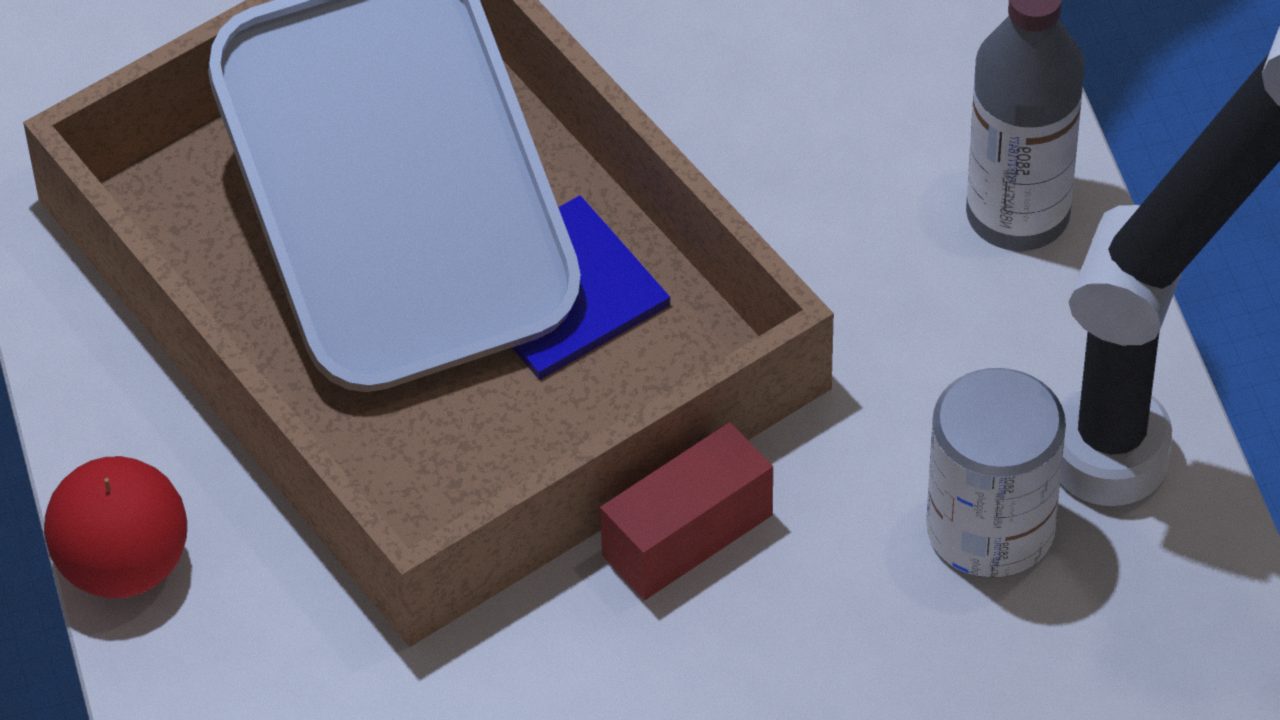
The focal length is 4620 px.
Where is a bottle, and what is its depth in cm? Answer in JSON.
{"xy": [1024, 128], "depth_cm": 267.6}
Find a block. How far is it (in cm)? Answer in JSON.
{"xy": [687, 511], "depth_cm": 260.5}
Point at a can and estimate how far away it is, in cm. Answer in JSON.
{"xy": [995, 472], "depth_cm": 254.7}
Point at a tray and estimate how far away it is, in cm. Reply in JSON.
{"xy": [393, 183], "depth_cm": 273.3}
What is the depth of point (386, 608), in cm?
261.4
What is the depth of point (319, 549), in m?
2.65
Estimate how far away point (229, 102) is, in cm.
271.7
